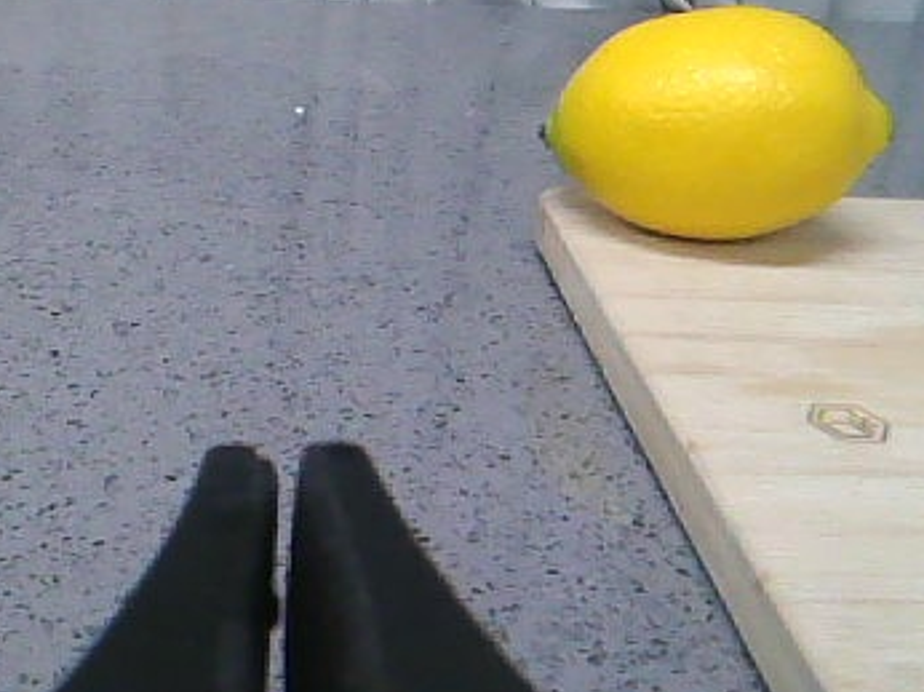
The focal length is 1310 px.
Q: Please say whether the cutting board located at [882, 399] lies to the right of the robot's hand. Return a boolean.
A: true
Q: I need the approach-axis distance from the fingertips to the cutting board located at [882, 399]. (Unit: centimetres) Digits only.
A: 16.8
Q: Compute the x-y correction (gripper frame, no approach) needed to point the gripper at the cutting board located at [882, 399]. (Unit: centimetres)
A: right: 14.0; down: 8.5
